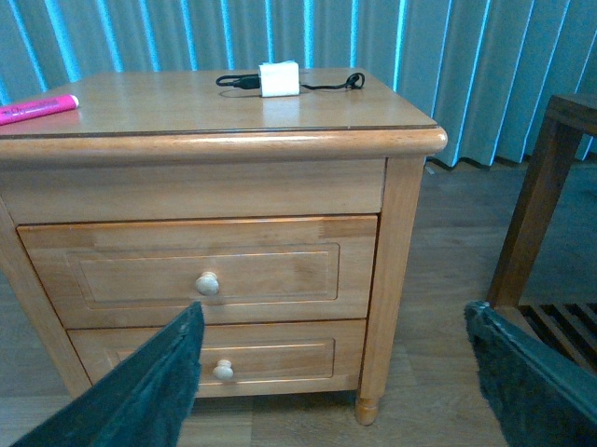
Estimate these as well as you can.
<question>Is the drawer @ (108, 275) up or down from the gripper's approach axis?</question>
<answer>down</answer>
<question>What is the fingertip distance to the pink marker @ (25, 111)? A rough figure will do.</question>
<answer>approx. 42 centimeters</answer>
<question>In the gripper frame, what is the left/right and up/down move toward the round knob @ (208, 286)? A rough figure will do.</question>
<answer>11 centimeters to the left and 18 centimeters down</answer>
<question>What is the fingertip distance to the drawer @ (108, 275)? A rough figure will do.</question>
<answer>approx. 38 centimeters</answer>
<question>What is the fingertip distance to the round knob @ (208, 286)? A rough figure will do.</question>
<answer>approx. 32 centimeters</answer>
